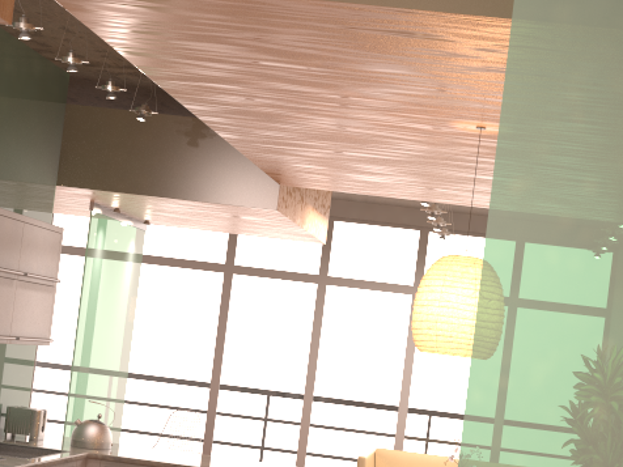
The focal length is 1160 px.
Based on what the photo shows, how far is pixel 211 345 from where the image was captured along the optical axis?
12482 mm

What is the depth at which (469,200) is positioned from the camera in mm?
7529

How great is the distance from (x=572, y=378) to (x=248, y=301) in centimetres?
1017

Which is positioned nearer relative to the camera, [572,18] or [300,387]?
[572,18]

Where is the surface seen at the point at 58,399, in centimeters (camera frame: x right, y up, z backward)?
(-273, -181, -1269)

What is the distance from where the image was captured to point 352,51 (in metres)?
4.23

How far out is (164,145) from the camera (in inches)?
322

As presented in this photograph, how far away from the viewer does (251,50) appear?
4.42 meters

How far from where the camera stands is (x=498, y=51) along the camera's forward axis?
3.95 meters

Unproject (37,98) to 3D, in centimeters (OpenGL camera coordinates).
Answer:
(-177, 86, -786)

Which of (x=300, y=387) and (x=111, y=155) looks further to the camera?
(x=300, y=387)

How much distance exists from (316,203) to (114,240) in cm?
167

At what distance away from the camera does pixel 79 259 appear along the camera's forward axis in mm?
12833

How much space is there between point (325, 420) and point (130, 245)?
332cm

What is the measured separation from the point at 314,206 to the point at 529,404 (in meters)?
7.03

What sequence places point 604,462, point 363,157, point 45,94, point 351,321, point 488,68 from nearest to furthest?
point 604,462, point 488,68, point 363,157, point 45,94, point 351,321

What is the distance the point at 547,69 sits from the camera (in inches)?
97.4

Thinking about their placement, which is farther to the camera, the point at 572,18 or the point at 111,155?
the point at 111,155

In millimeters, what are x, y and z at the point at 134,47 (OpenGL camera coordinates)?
(-677, 710, -4652)

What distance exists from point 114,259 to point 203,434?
11.1 ft

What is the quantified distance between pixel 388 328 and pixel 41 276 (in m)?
5.71

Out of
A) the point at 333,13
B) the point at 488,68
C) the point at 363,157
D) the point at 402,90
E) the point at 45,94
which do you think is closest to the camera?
the point at 333,13

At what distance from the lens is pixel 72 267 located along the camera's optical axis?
12.8 m
